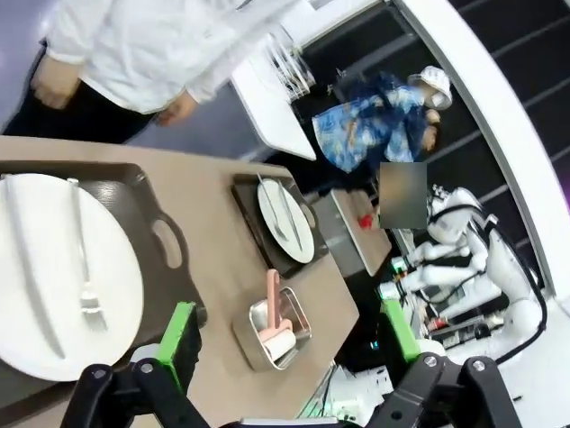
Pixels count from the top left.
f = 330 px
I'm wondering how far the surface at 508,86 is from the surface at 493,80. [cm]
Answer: About 22.3 centimetres.
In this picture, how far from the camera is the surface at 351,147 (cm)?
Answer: About 186.7 centimetres.
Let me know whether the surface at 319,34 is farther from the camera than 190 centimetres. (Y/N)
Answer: Y.
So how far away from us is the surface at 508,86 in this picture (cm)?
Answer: About 324.2 centimetres.
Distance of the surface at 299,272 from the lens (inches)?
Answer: About 32.1 inches.
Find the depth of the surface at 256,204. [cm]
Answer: About 83.7 centimetres.
